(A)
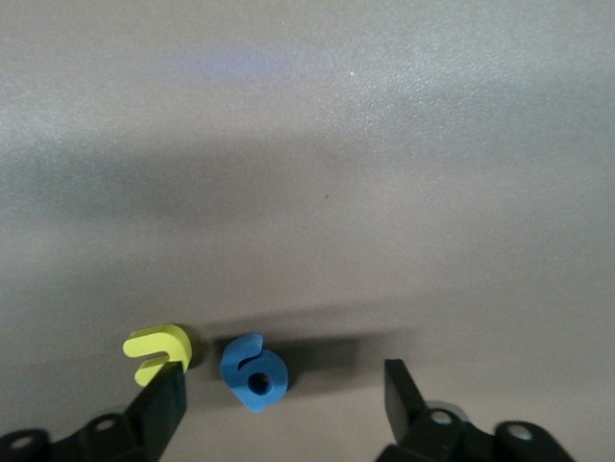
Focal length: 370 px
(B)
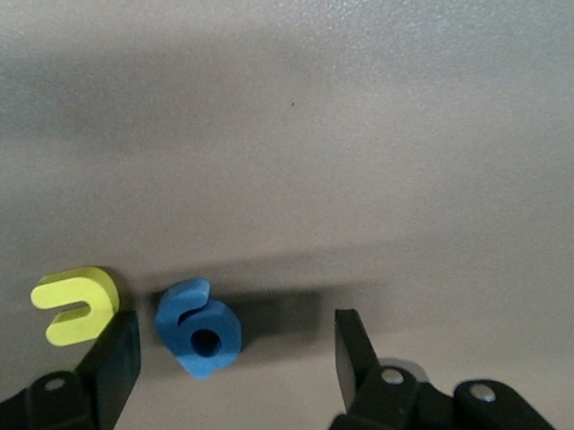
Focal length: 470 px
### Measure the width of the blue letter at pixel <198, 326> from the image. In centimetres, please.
Best guess: 2.4 centimeters.

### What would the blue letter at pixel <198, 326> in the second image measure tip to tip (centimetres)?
Estimated 3.4 centimeters.

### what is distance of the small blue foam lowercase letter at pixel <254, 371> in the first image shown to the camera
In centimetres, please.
15.9 centimeters.

